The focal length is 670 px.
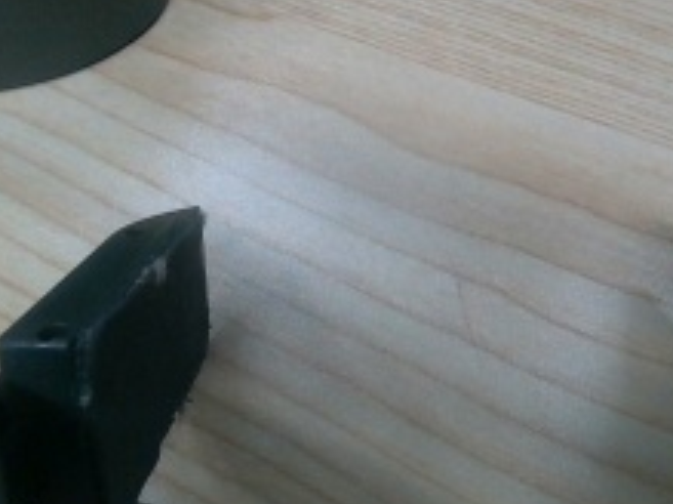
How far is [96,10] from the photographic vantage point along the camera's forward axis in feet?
0.553

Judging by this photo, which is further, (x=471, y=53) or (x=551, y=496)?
(x=471, y=53)

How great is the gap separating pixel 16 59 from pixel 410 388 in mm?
127

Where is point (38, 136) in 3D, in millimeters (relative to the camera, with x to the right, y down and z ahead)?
(-75, -29, 173)

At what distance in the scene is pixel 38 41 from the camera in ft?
0.552

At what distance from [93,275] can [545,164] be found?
11.0 centimetres

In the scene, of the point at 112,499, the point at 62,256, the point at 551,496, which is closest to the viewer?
the point at 112,499

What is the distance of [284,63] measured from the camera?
0.572 ft

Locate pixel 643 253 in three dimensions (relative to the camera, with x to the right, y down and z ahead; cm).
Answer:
(6.8, 0.0, 14.4)

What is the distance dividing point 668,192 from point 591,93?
0.104ft

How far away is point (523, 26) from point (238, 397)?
4.66 inches

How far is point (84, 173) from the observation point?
0.547ft

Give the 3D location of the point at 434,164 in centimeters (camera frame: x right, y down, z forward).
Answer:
(2.4, -2.1, 15.8)

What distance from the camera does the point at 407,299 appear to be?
0.476 ft

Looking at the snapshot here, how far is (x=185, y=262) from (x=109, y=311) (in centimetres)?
2.2

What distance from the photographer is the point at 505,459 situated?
0.130 m

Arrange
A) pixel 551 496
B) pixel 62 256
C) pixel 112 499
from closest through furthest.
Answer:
pixel 112 499 → pixel 551 496 → pixel 62 256

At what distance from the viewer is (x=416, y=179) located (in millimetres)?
157

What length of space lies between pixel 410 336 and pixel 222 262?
4.6cm

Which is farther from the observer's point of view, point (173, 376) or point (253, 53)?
point (253, 53)

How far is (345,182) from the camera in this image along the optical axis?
0.158 metres

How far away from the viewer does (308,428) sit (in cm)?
13.7

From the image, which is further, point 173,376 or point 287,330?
point 287,330
